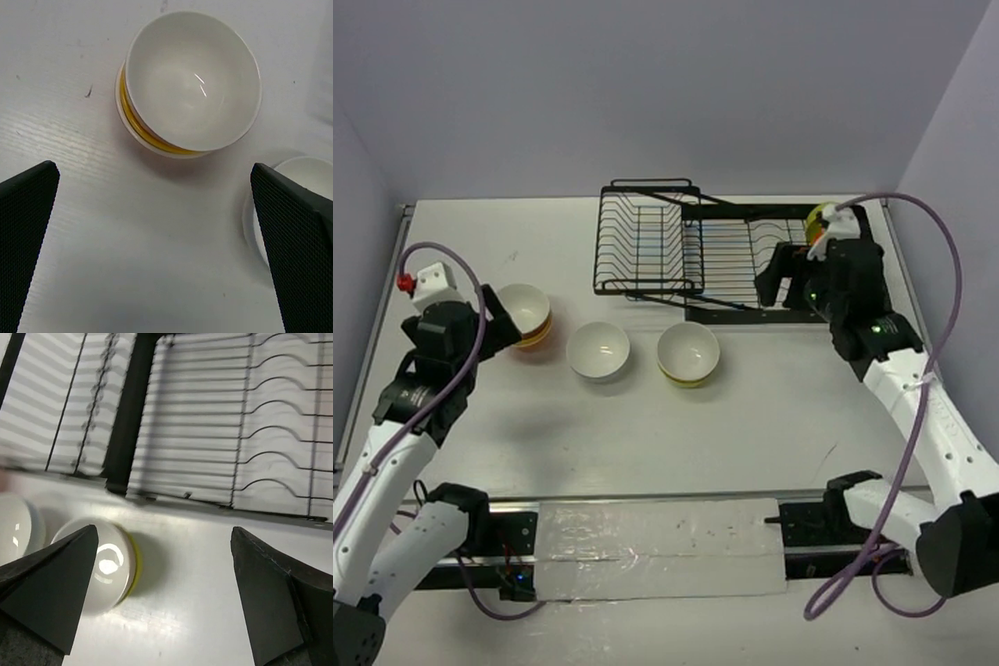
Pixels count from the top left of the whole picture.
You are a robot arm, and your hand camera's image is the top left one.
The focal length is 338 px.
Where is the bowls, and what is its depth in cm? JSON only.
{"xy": [193, 84], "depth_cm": 31.2}
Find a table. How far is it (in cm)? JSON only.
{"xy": [22, 49], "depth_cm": 33.6}
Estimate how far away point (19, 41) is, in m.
0.336
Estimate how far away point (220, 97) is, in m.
0.304
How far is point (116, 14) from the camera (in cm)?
36.7
